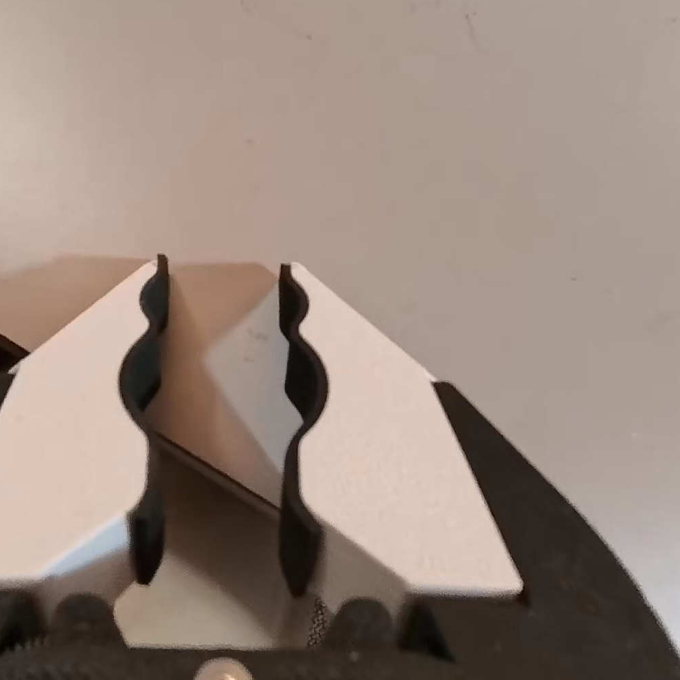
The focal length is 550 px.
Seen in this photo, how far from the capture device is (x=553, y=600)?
2.73 inches

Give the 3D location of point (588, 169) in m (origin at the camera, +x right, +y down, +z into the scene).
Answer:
(0.077, -0.057, 0.199)

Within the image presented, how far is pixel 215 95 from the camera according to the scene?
0.171 metres

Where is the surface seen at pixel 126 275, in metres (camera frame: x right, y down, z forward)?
(-0.062, -0.019, 0.146)

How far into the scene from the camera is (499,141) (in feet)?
0.636

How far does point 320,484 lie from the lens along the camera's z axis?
0.076 meters

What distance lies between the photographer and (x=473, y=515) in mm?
77

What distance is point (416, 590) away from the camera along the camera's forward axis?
0.067 metres

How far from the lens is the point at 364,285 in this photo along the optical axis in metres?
0.165

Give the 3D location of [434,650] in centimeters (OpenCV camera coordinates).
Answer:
(0.9, 3.4, 6.7)

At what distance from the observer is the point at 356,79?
0.613ft

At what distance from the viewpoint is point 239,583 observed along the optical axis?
14.2 cm
